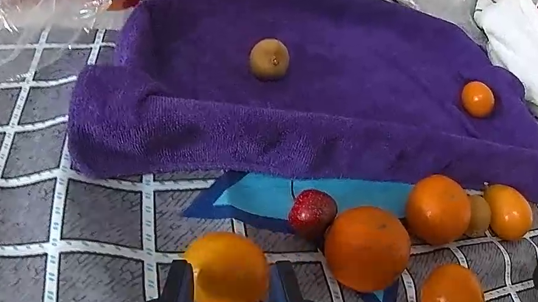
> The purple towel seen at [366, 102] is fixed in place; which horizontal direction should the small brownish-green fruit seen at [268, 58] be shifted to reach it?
Right.
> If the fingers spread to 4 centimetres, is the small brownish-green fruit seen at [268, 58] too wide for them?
No.
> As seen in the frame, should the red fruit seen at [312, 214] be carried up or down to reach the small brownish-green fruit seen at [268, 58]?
Up.
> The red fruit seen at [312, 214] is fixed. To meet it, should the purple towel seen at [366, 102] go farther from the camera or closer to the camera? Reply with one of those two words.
Closer.
